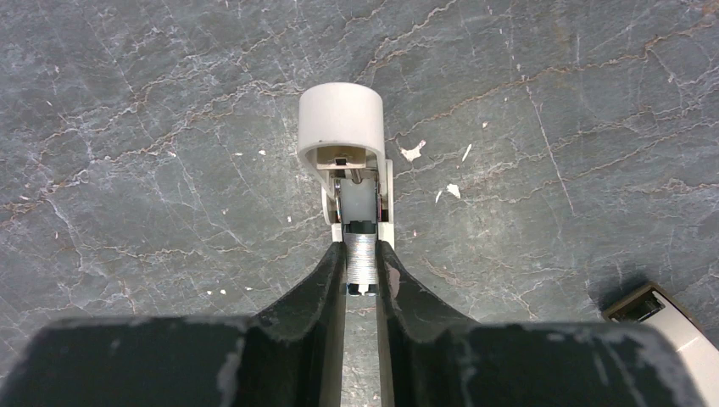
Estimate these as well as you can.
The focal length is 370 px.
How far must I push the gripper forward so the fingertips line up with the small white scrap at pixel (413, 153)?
3.5 centimeters
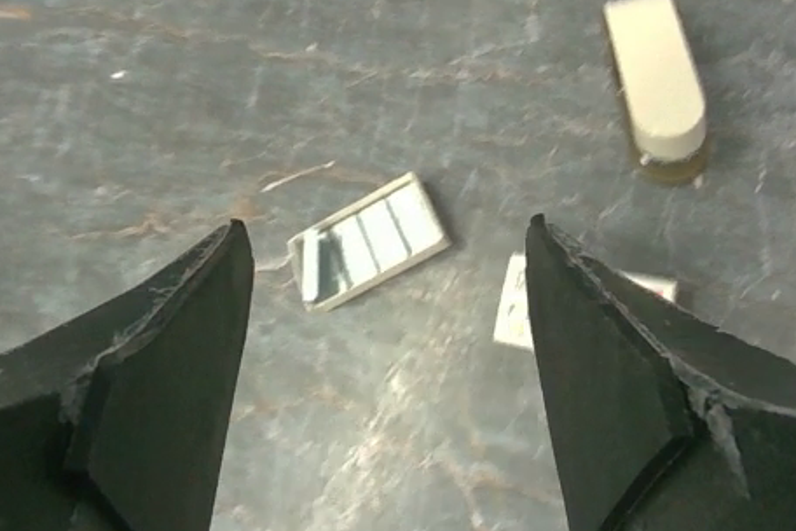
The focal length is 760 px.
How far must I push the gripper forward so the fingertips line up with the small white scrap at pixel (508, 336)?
3.1 centimeters
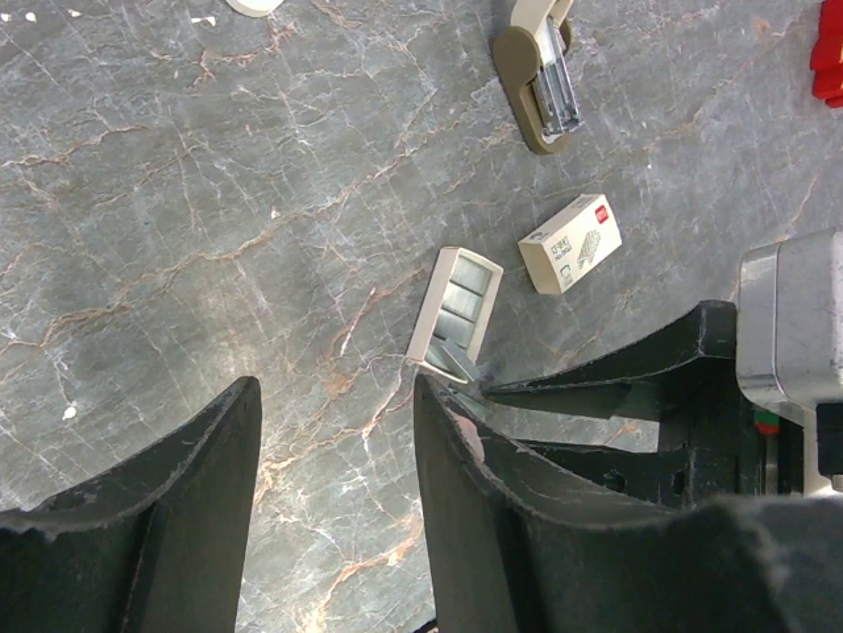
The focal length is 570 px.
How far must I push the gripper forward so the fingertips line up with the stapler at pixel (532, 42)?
17.5 centimeters
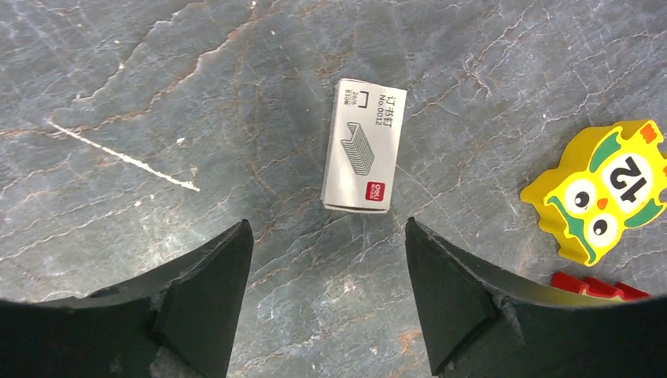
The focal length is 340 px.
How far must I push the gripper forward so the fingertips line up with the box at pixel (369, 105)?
4.0 centimeters
